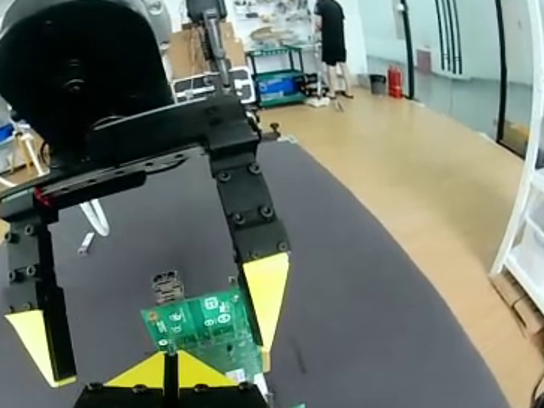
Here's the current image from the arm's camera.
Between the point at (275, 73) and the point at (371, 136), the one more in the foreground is the point at (371, 136).
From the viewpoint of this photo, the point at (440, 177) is 2058 mm away.
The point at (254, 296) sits 121 mm from the camera.
